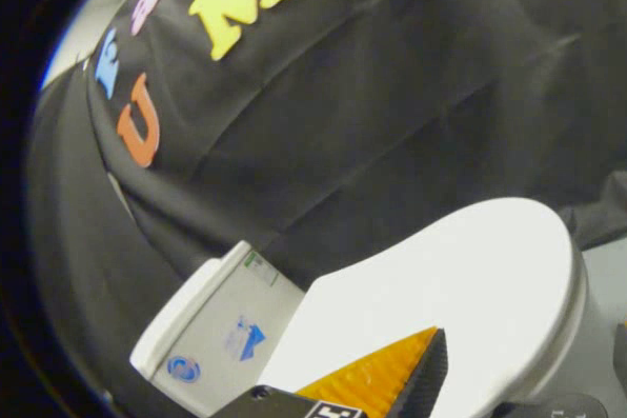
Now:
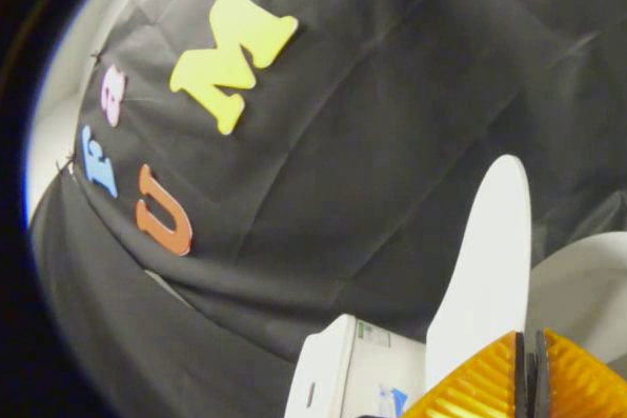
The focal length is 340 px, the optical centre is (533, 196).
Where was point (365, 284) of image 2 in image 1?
[294, 239]
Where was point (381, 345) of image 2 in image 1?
[263, 280]
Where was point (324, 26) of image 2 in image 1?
out of view
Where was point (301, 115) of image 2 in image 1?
[286, 59]
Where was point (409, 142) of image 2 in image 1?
[370, 107]
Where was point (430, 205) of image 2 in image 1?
[373, 175]
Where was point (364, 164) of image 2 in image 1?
[324, 119]
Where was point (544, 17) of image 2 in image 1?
[533, 11]
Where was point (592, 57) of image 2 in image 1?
[571, 59]
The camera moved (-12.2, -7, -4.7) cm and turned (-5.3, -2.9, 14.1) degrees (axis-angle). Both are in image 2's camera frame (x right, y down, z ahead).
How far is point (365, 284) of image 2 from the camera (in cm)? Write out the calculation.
In image 1: (294, 239)
Lens distortion: too large to triangulate
Depth: about 99.7 cm
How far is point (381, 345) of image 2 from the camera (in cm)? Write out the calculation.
In image 1: (263, 280)
Lens distortion: too large to triangulate
Depth: about 50.0 cm
